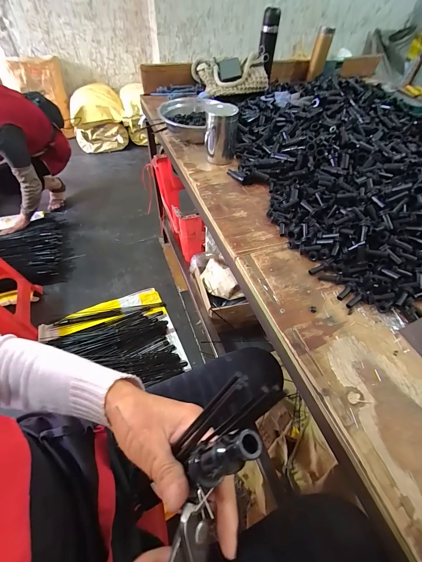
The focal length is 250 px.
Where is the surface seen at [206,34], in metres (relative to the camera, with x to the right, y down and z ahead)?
(-0.032, -1.950, 1.997)

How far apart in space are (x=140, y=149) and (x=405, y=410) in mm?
2248

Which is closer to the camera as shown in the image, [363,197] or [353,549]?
[353,549]

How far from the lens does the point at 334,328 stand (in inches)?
15.24

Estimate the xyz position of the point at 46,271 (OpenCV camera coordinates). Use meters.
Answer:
(-0.808, -0.046, 1.240)

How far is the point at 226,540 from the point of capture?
15.7 cm

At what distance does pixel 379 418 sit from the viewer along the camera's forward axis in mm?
315

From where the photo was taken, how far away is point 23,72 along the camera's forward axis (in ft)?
5.850

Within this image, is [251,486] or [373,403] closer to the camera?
[373,403]

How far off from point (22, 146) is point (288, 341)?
1391 mm

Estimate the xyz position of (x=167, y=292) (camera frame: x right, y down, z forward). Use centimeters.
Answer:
(-22.7, 5.7, 131.0)

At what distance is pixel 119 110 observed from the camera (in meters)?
1.930

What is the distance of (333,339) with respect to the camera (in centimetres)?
37.7

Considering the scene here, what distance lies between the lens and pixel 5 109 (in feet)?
3.572

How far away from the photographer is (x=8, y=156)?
3.776ft

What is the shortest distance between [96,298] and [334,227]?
1.129m

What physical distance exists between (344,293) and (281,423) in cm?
72.6

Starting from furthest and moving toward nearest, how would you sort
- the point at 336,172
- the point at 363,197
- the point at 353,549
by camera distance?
1. the point at 336,172
2. the point at 363,197
3. the point at 353,549

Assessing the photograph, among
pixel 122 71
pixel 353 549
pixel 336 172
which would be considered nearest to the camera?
pixel 353 549

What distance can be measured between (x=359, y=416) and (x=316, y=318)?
0.139 m

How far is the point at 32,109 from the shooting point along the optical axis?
119.9 cm

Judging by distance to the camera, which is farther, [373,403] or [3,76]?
[3,76]

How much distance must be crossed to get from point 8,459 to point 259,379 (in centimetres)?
32.7
